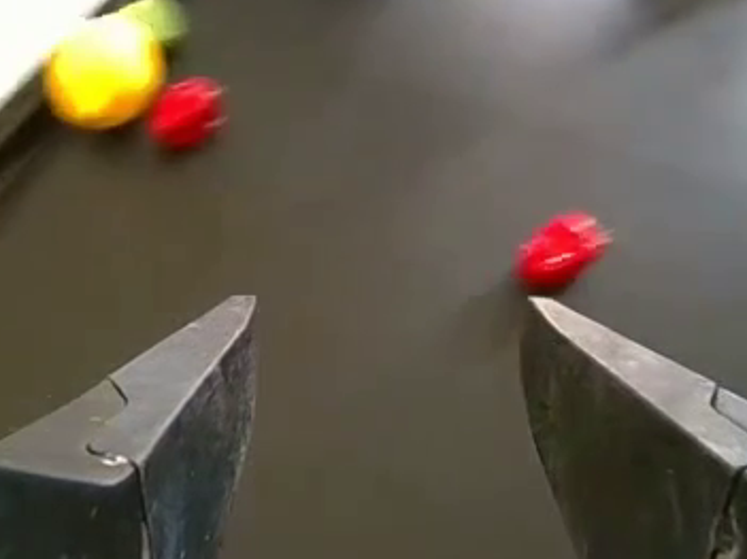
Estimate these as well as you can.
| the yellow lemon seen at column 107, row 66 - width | 0.068 m |
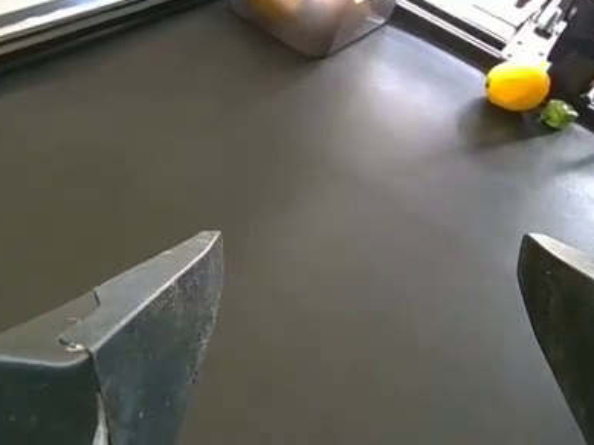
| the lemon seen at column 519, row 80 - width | 0.065 m |
